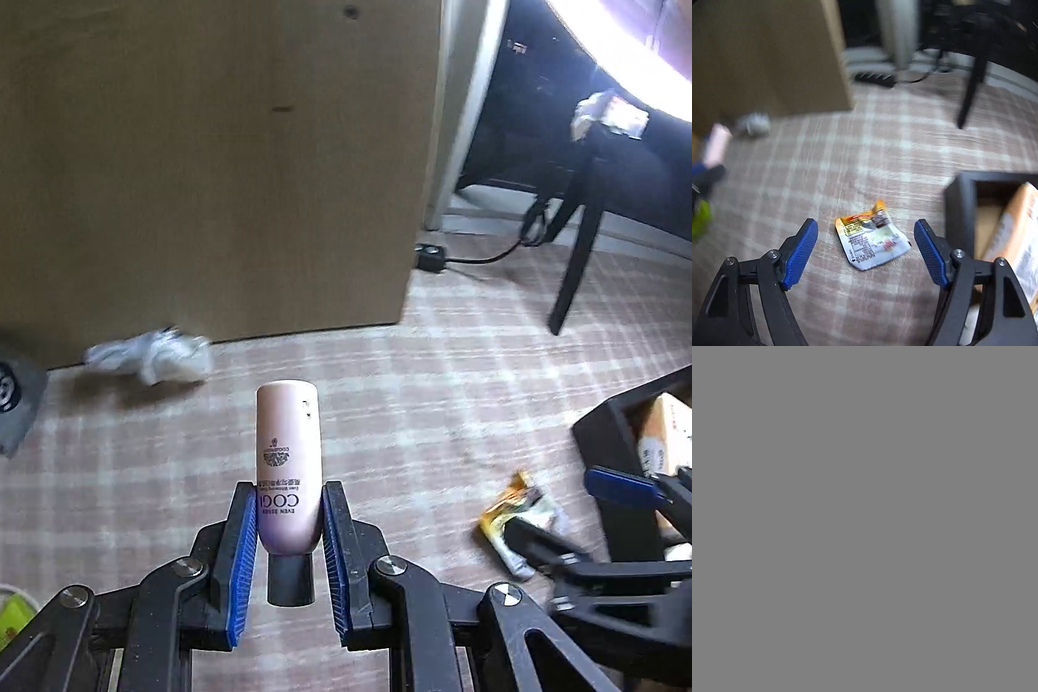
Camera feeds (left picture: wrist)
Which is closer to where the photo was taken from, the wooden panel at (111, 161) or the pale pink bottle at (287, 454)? the pale pink bottle
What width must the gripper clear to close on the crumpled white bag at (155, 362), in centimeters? ~3.2 cm
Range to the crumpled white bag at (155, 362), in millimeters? ~209 mm
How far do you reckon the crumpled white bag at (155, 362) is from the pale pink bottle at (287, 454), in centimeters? ~12.8 cm
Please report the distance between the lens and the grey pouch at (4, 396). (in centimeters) ~20.8 cm
